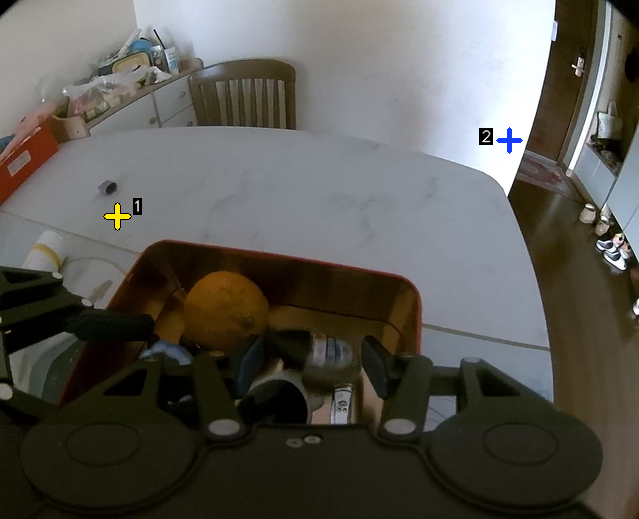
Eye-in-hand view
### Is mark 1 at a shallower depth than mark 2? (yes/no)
yes

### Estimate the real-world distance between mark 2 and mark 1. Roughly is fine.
116 centimeters

